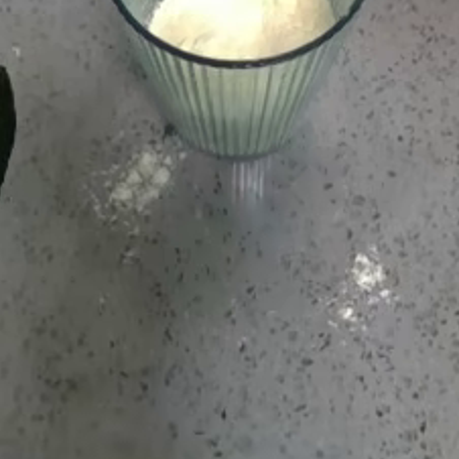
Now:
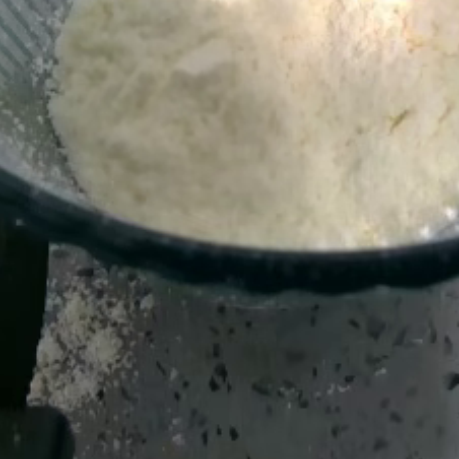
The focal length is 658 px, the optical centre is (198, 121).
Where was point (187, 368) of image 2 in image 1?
[202, 183]
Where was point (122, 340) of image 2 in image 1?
[170, 172]
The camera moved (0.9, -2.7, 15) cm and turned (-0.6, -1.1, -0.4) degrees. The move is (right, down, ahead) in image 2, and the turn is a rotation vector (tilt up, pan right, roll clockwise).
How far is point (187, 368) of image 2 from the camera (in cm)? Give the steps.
Same point in image 1: (202, 183)
Lens distortion: small
With the camera's turn undone = (202, 183) rotated by (0.6, 1.1, 0.4) degrees = (214, 176)
Parallax in y = 176 − 368 = -192 px
Pixels from centre = 176 − 121 = 55 px
Depth = (focal length × move down − pixels from centre × move ahead) ÷ parallax = (658 × (-2.7) − 55 × 15) ÷ (-192) = (-1776.6 − 825) ÷ (-192) = -2601.6 ÷ (-192) = 13.5 cm
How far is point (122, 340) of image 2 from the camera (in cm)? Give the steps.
Same point in image 1: (170, 172)
Lens distortion: small
With the camera's turn undone = (170, 172) rotated by (0.6, 1.1, 0.4) degrees = (182, 165)
Parallax in y = 165 − 340 = -175 px
Pixels from centre = 165 − 121 = 44 px
Depth = (focal length × move down − pixels from centre × move ahead) ÷ parallax = (658 × (-2.7) − 44 × 15) ÷ (-175) = (-1776.6 − 660) ÷ (-175) = -2436.6 ÷ (-175) = 13.9 cm
